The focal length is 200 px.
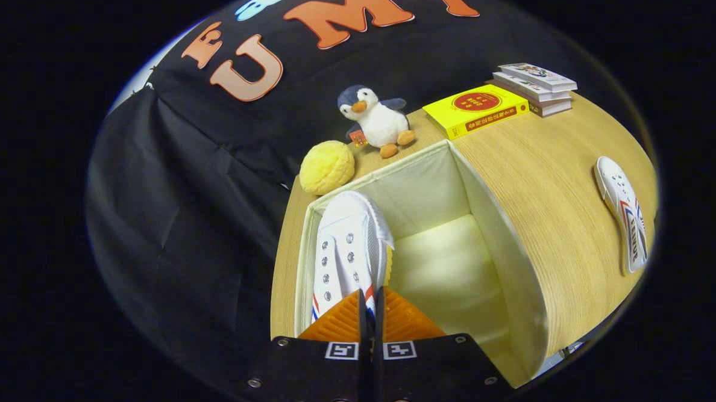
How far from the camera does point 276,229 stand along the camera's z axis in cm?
91.2

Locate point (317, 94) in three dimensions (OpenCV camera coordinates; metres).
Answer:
(-0.154, -0.452, 0.619)

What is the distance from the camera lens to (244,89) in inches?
22.48

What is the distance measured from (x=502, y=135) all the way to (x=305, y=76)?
654 millimetres

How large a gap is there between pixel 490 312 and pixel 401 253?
0.179m

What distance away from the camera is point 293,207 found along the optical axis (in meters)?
0.639

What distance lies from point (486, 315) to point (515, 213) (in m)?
0.180

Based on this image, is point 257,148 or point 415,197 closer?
point 415,197

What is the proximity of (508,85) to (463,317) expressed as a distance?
2.265 ft

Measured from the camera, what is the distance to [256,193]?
86.2 cm

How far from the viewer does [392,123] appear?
1.468 ft

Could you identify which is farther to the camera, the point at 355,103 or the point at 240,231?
the point at 240,231

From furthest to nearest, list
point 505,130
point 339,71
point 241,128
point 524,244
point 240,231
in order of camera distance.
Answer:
1. point 240,231
2. point 241,128
3. point 339,71
4. point 505,130
5. point 524,244

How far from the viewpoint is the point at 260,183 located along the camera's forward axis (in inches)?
34.45

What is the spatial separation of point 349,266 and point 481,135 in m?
0.439

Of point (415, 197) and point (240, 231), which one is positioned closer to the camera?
point (415, 197)

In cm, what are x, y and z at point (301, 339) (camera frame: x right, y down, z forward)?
(-2.7, 7.1, 6.5)

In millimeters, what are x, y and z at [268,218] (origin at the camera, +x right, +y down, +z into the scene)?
(-436, 94, 889)

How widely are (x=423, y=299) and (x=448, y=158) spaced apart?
21.9 centimetres

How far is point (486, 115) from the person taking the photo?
13.87 inches

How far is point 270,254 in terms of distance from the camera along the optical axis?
89.8cm

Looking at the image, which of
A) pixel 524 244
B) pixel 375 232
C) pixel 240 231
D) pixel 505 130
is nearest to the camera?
pixel 375 232

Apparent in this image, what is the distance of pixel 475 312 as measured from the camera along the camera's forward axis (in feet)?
0.594
